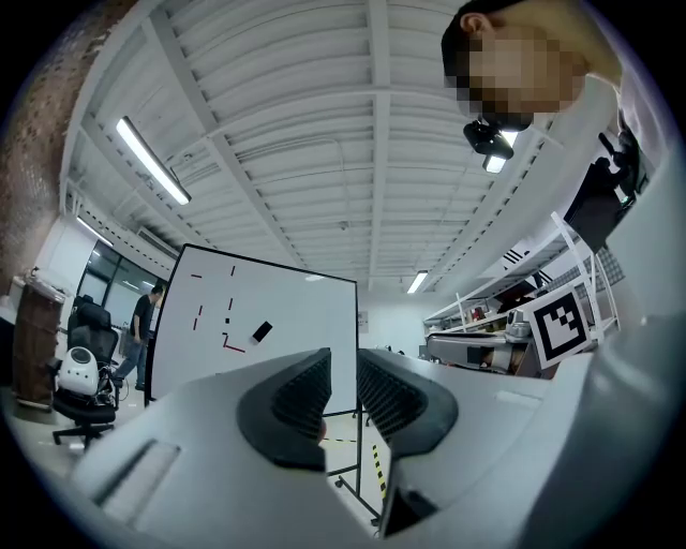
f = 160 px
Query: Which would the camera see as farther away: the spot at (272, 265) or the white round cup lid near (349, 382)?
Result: not found
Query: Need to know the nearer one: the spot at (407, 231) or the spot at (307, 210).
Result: the spot at (307, 210)
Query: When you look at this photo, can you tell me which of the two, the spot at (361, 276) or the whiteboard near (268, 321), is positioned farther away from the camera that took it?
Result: the spot at (361, 276)
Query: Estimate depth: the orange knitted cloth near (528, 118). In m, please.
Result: not in view
